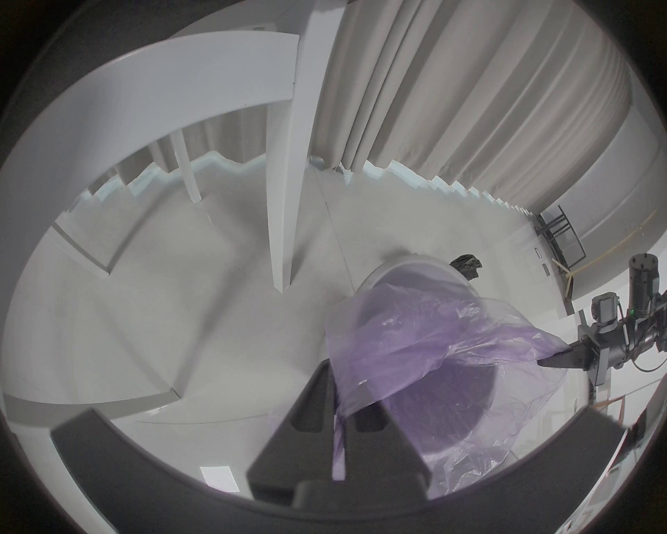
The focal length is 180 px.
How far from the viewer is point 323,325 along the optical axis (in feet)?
1.26

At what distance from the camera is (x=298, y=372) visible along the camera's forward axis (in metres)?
0.32

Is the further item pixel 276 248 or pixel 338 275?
pixel 338 275

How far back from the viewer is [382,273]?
0.19 metres

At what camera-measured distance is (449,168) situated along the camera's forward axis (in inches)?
29.44

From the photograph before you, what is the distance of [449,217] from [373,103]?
0.58 m

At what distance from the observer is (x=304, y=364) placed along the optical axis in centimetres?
33.5

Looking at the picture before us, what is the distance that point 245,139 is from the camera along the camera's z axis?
0.44m

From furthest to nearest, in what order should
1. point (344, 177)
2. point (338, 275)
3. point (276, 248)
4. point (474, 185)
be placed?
point (474, 185), point (344, 177), point (338, 275), point (276, 248)

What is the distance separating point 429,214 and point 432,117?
1.351ft

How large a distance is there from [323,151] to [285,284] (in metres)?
0.49

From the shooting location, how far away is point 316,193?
21.92 inches

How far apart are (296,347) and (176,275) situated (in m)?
0.32

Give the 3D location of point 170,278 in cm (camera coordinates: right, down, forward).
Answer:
(-37.6, 2.5, 32.4)

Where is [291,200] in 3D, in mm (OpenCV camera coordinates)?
(-43, -68, 172)

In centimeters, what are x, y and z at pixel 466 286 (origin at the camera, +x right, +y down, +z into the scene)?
(17.0, 2.3, 19.8)

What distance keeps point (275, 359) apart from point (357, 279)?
0.882ft

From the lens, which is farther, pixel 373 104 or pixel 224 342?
pixel 373 104

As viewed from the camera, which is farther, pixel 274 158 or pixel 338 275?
pixel 338 275

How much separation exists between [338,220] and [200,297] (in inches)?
16.24

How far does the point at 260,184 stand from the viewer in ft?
1.69

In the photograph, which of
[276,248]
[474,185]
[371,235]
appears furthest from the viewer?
[474,185]

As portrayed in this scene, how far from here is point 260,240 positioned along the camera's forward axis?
43.0 centimetres
